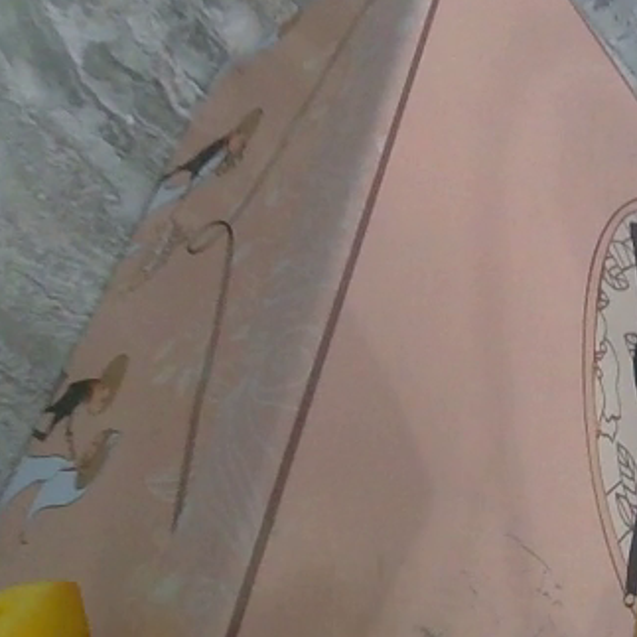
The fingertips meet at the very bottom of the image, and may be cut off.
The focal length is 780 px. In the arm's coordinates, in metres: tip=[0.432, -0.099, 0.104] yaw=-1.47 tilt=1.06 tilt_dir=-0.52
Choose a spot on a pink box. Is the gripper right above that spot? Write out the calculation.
Pink box: at (352, 472)
Where the gripper would land: (345, 621)
Offset right in the image ≈ 0.001 m
Offset up in the image ≈ 0.019 m
Image right, in the arm's axes = (cos(yaw), sin(yaw)) = (cos(-1.47), sin(-1.47)) = (0.101, -0.995)
Image up, in the arm's axes = (-sin(yaw), cos(yaw)) = (0.995, 0.101)
Move = offset right × image right + offset up × image up = 0.001 × (0.101, -0.995) + 0.019 × (0.995, 0.101) = (0.019, 0.001) m
Goal = tip + move = (0.432, -0.099) + (0.019, 0.001) = (0.451, -0.098) m
Distance to move = √(0.019² + 0.001²) = 0.019 m
Lined up (within 0.02 m)? 0.019 < 0.02, so yes
